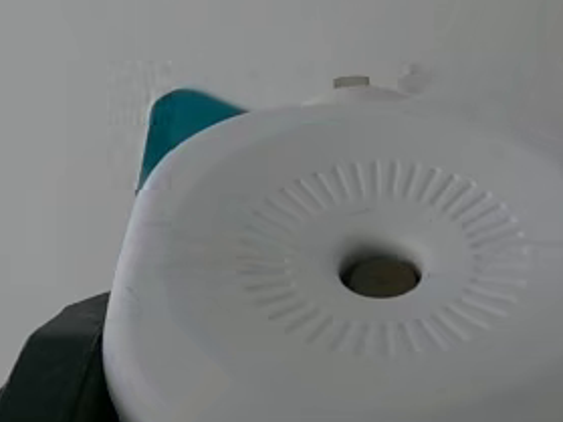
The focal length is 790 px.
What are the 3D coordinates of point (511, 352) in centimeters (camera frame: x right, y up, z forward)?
(2.0, -1.2, 6.7)

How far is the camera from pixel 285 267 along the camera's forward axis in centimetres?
7.7

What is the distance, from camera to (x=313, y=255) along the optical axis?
7.8cm

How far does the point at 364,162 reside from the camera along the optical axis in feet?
0.285

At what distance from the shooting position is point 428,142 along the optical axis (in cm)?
8.8

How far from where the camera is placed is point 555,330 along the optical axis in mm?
68

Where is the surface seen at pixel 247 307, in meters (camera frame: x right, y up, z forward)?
(-0.003, -0.009, 0.072)

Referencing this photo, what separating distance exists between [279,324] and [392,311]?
0.011 metres

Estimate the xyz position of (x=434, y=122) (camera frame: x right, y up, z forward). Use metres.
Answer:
(0.018, 0.010, 0.090)

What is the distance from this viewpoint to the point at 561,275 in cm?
7.3

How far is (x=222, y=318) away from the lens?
71mm

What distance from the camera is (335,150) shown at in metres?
0.089

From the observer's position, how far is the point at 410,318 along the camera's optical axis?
7.2 centimetres
